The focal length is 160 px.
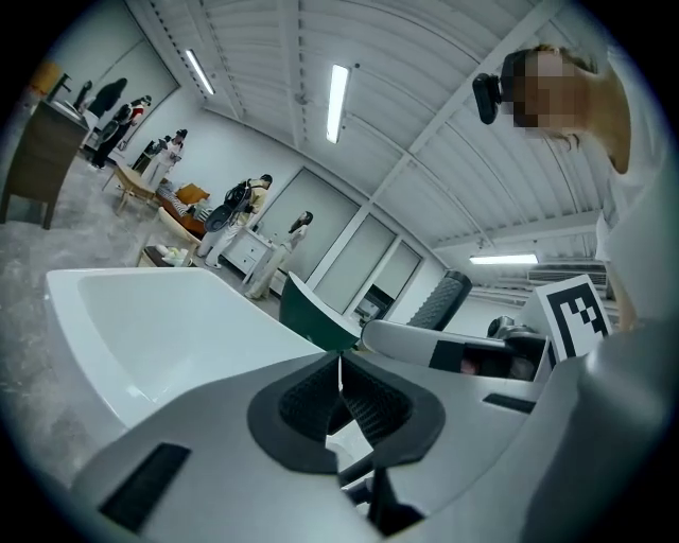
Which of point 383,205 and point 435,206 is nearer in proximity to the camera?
point 435,206

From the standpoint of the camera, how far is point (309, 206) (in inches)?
123.23

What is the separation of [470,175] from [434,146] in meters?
0.560

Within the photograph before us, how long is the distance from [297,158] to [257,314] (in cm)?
354.0

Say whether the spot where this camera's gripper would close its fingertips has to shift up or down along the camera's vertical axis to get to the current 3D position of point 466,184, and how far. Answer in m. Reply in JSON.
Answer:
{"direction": "up", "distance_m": 1.182}

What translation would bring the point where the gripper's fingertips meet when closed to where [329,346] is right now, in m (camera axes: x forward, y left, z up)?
(1.676, 0.119, -0.834)

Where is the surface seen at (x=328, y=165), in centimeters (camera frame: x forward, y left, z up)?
(287.6, 21.0, 212.4)

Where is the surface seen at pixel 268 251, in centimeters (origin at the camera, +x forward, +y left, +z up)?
(252.5, 116.0, 32.4)

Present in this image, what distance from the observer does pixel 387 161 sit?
2.155 meters

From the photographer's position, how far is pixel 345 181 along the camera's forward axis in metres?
3.131

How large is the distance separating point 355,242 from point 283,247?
4.983 ft

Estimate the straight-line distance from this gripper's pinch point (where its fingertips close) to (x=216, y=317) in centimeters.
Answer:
83.4

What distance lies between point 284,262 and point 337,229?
4.142 feet

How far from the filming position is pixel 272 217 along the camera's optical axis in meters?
3.008

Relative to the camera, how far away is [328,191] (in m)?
3.176

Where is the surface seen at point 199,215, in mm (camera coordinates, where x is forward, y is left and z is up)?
(2173, 2398, 962)

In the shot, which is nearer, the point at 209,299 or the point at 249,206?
the point at 209,299

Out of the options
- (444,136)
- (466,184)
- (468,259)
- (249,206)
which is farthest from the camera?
(468,259)

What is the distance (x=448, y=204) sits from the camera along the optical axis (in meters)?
2.076

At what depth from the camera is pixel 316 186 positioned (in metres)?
3.140

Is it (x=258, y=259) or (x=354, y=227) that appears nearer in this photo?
(x=258, y=259)

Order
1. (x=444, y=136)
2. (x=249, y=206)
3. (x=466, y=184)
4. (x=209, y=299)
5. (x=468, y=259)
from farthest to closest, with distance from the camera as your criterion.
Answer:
(x=468, y=259) → (x=249, y=206) → (x=466, y=184) → (x=444, y=136) → (x=209, y=299)

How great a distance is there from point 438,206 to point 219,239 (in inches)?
135.32

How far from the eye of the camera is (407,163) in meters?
1.935

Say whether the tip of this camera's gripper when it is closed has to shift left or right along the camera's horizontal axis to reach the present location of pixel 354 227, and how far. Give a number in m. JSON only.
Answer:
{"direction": "right", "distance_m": 0.318}

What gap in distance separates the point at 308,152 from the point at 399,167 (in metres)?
1.970

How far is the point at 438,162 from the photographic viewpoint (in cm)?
161.5
